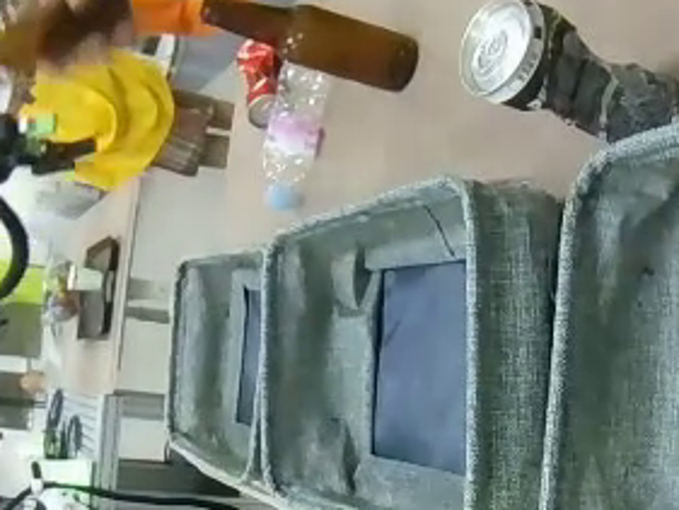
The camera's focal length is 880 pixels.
depth reading for the surface at x=477, y=436 ... 0.466 m.
the surface at x=656, y=404 distance to camera ... 0.435 m.
the surface at x=259, y=109 distance to camera ... 1.045 m.
the surface at x=566, y=390 camera depth ... 0.413 m.
camera-to-surface at x=496, y=225 distance ... 0.488 m.
depth reading for the surface at x=658, y=117 ... 0.464 m.
distance from the surface at x=496, y=225 to the surface at x=658, y=117 ... 0.110 m.
the surface at x=341, y=259 depth estimate ... 0.750 m.
